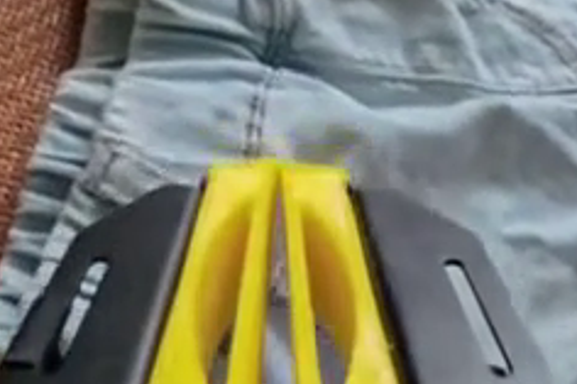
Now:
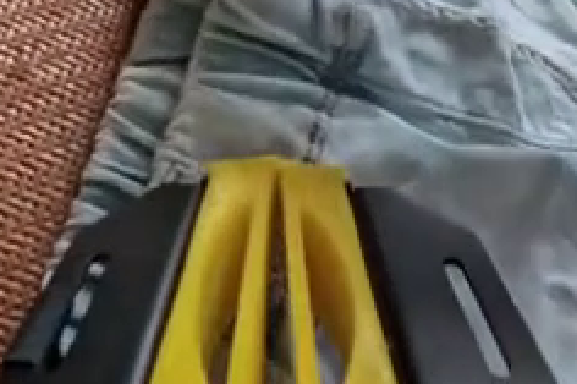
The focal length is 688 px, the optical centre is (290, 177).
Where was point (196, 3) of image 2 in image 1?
[126, 5]
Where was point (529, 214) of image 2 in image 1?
[485, 165]
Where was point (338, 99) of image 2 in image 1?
[276, 72]
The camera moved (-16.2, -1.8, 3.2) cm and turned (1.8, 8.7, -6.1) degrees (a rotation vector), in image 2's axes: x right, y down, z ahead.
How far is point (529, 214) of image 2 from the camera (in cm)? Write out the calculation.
Match in image 1: (485, 165)
Lens distortion: too large to triangulate
Depth by eye ≈ 73.0 cm
